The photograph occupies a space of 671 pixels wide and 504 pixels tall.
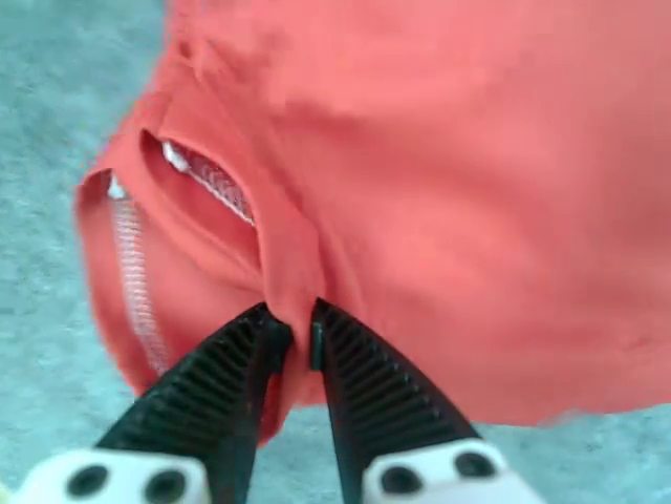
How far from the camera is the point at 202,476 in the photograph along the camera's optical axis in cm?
7.3

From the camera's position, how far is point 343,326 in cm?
11.8

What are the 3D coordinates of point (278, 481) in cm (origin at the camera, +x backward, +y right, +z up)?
(-19.5, -2.1, -9.6)

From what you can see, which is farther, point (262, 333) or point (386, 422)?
point (262, 333)

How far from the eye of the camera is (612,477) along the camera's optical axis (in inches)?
8.00

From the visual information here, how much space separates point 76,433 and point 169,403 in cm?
12.0

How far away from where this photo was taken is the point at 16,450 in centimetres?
18.4

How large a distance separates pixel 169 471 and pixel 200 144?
85 millimetres

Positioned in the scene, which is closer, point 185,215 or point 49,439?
point 185,215

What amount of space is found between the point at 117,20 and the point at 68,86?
0.024m

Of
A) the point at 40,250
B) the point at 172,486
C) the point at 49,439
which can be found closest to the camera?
the point at 172,486

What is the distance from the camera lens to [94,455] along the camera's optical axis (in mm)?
75

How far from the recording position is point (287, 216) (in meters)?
0.141

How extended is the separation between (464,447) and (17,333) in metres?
0.156

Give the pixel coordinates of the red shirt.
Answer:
[452, 210]

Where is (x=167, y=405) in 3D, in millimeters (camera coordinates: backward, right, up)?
(-88, -30, -30)

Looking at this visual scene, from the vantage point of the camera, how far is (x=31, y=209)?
0.148 meters

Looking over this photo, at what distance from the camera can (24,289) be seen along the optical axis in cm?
15.9
